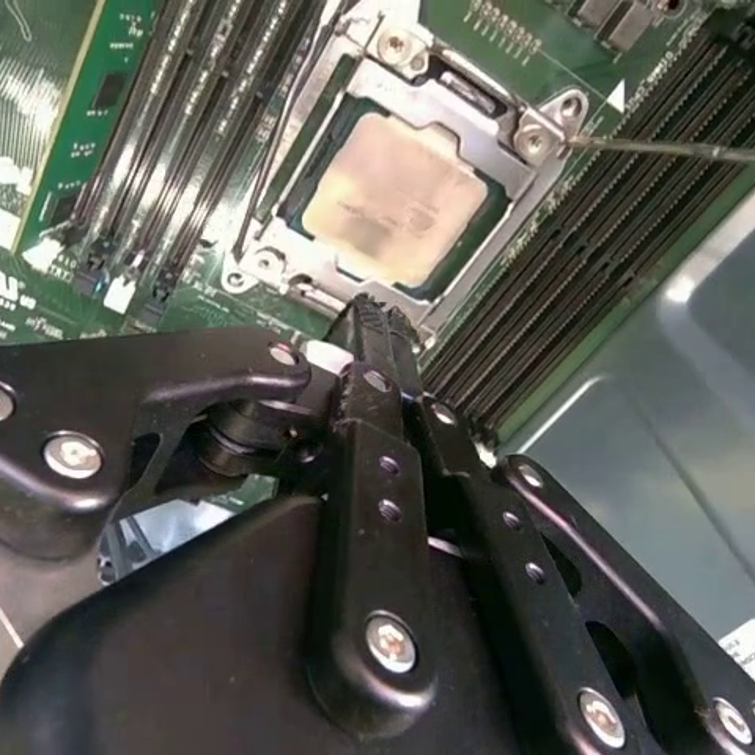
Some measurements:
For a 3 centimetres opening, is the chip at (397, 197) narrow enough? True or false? false
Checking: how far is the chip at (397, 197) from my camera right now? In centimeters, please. Roughly 17.7 centimetres from the viewpoint.
